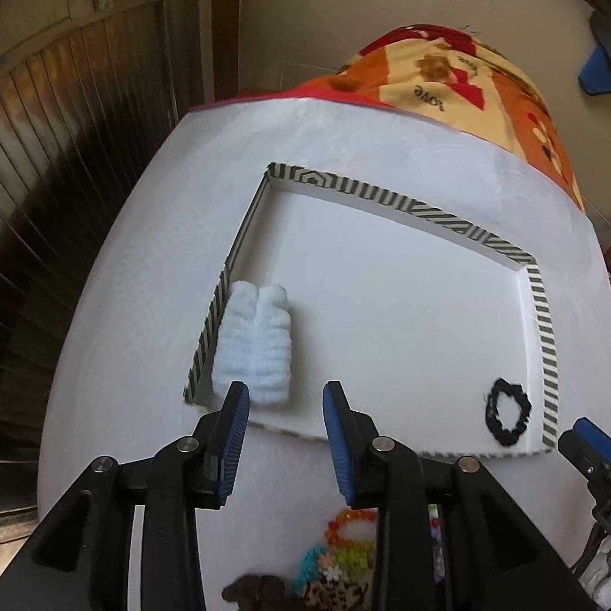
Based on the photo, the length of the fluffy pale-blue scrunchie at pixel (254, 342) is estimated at 76 mm.
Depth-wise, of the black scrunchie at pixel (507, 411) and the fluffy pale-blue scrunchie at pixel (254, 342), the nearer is the fluffy pale-blue scrunchie.
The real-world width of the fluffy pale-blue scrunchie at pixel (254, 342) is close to 47 mm.
